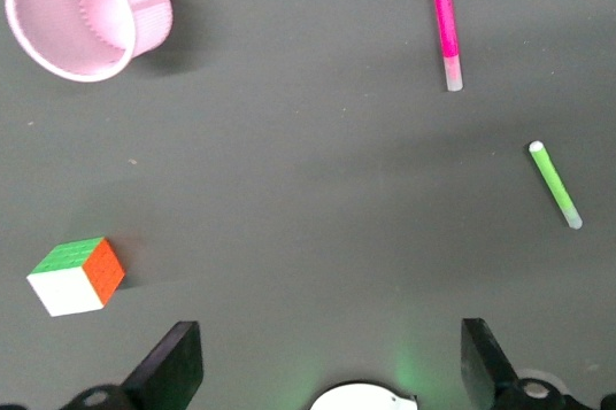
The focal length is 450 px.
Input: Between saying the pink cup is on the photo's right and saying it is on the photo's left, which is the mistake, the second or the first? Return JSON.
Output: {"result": "the first"}
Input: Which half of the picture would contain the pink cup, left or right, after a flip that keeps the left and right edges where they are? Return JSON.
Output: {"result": "left"}
